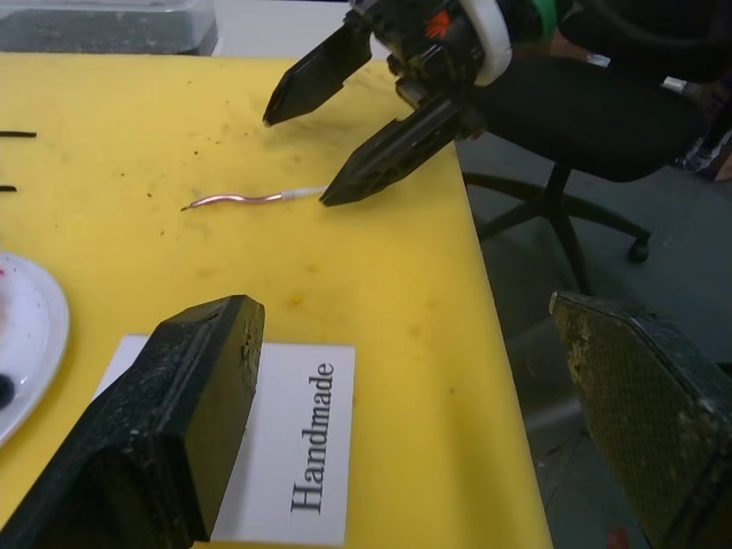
Q1. How much distance separates the camera from the spot at pixel [229, 261] (cm)? Answer in JSON.
A1. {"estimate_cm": 20.3}

Q2. Is the spot at pixel [97, 370] nearer the camera than the spot at pixel [264, 439], or is it the reverse? Answer in JSON.
A2. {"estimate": "spot at pixel [264, 439]"}

Q3. What's the depth to the spot at pixel [371, 88] (cm)? Answer in JSON.
A3. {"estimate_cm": 33.0}

